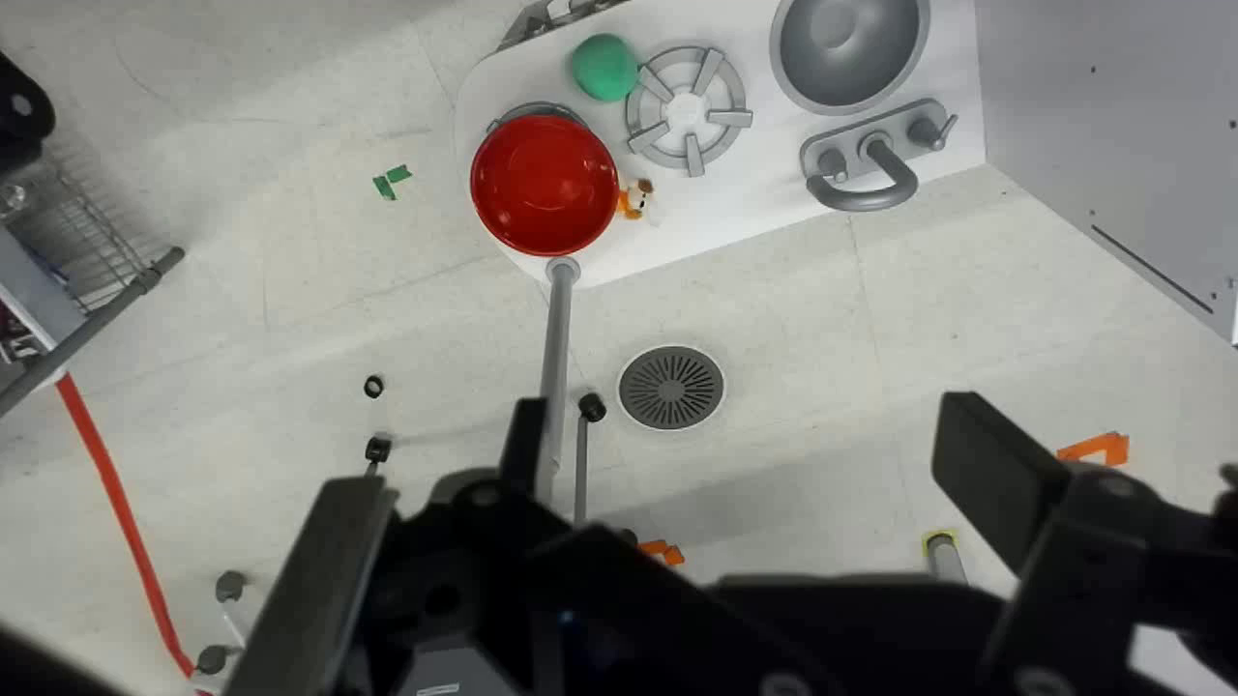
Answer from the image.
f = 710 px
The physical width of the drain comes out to 0.2m.
